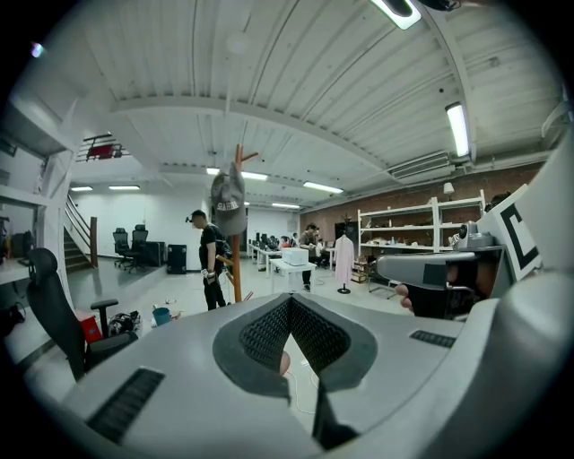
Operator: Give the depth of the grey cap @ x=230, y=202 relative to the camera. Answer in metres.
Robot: Around 0.459 metres.
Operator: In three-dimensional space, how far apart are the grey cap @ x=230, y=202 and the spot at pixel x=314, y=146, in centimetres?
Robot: The distance is about 232.7 centimetres.
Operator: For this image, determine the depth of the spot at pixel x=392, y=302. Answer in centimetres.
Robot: Approximately 193.6 centimetres.
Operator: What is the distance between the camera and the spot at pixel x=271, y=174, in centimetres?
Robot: I'd estimate 344.5 centimetres.
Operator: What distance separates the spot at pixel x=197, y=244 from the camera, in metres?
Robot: 3.683 metres.
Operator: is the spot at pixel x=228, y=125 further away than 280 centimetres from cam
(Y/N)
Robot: N
